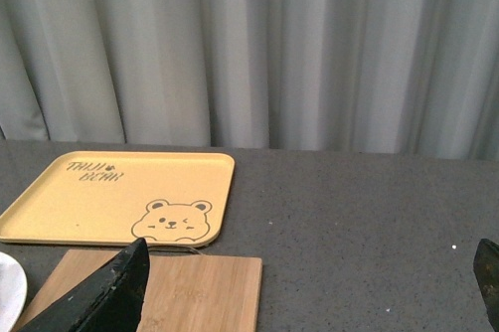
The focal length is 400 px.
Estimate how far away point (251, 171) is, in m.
0.664
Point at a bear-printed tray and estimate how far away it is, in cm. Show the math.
Location: (92, 197)
Edge pixels: (19, 197), (226, 200)
Size in the image = sqrt((226 - 19)**2 + (200 - 197)**2) = 207 px
Physical size ~ 30.5 cm
Depth = focal length * physical size / size in the image = 400 * 30.5 / 207 = 58.9 cm
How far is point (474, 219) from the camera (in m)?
0.549
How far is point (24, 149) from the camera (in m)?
0.725
